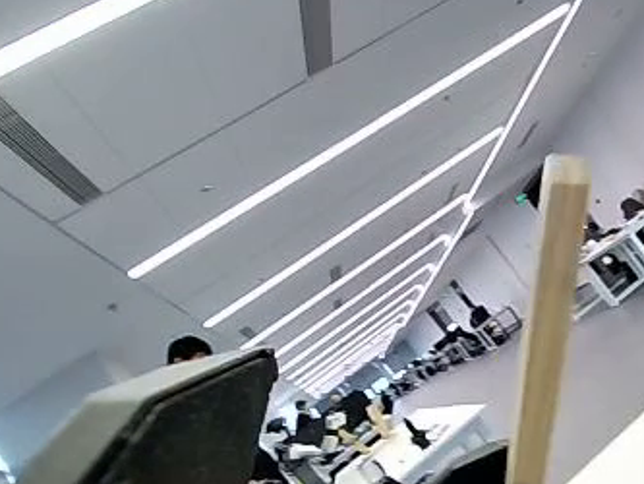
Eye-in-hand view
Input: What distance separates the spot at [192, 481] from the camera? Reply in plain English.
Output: The camera is 79 mm from the spot at [192, 481].
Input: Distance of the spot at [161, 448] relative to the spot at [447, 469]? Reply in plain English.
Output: approx 189 mm
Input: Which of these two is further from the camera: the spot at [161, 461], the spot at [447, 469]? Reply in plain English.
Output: The spot at [447, 469] sits farther back.
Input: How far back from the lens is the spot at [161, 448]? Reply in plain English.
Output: The spot at [161, 448] sits about 73 mm away.
